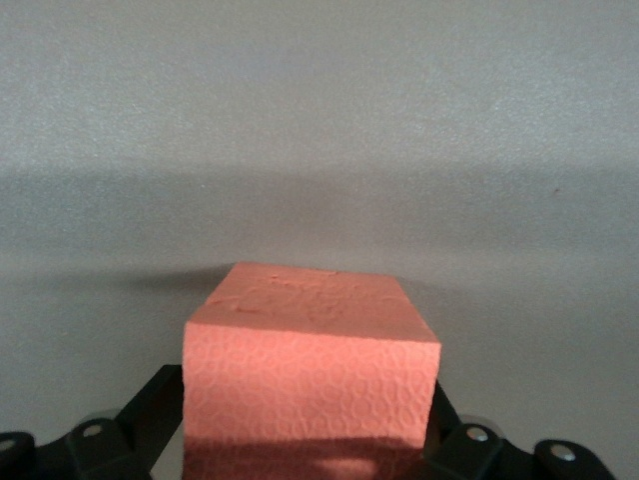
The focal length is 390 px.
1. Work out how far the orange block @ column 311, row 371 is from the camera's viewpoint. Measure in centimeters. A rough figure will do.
9
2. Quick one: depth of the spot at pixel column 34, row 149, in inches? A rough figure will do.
5
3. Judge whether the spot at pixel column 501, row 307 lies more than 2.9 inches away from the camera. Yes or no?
Yes
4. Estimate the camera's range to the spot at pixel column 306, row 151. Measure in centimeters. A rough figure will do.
14
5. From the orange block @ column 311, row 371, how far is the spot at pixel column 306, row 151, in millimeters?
78
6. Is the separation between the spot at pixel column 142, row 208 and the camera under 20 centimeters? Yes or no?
Yes
